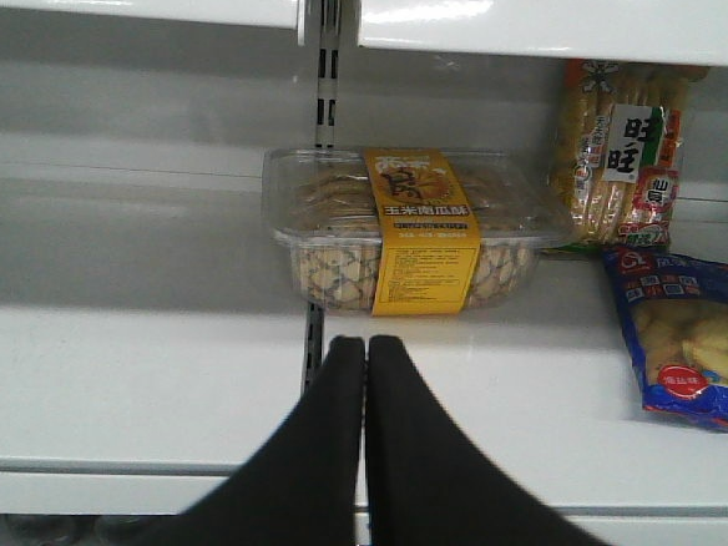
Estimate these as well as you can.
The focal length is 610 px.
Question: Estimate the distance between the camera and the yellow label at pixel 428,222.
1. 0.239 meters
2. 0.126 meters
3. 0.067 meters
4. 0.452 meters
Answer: 4.

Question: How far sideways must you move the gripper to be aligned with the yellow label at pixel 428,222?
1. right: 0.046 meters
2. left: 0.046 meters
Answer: 1.

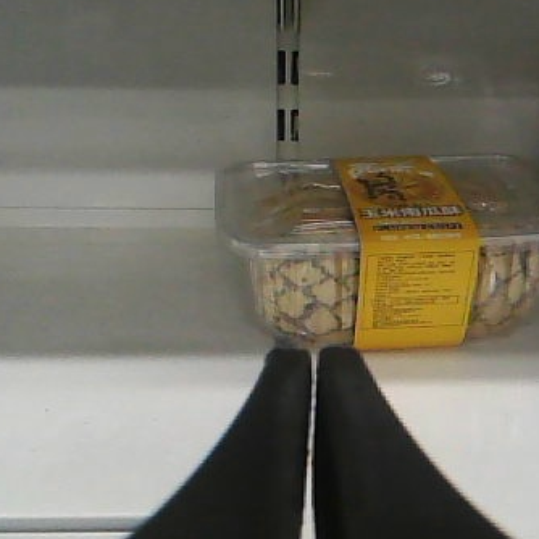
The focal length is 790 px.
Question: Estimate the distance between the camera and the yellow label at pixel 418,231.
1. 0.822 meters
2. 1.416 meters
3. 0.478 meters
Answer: 3.

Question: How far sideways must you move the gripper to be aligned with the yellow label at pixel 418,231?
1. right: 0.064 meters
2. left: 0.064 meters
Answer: 1.

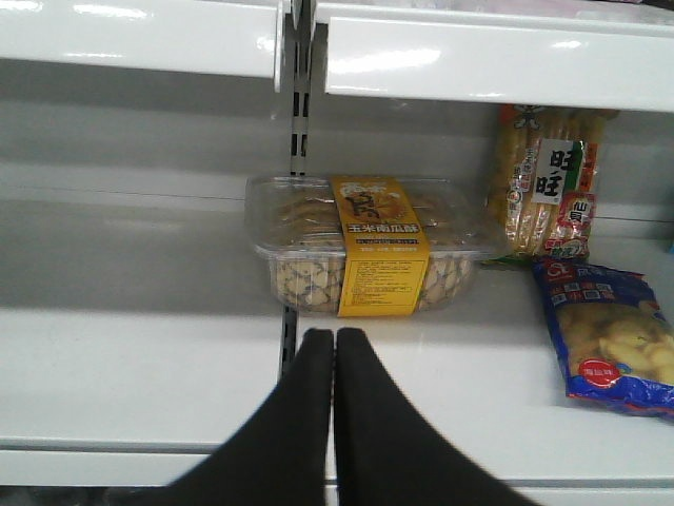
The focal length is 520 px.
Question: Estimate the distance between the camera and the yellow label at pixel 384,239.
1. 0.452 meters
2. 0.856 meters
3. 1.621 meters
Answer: 1.

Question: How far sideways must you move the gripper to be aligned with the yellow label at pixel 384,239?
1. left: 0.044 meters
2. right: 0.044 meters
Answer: 2.

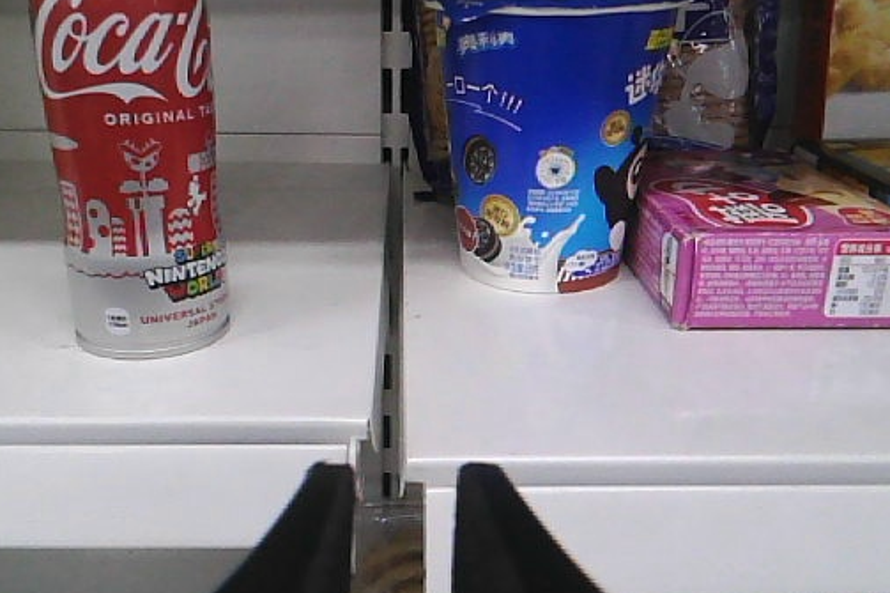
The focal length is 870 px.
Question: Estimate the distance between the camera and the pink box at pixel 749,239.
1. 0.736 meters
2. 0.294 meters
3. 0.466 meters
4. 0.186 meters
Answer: 2.

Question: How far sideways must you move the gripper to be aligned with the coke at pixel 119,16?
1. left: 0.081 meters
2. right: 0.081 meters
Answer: 1.

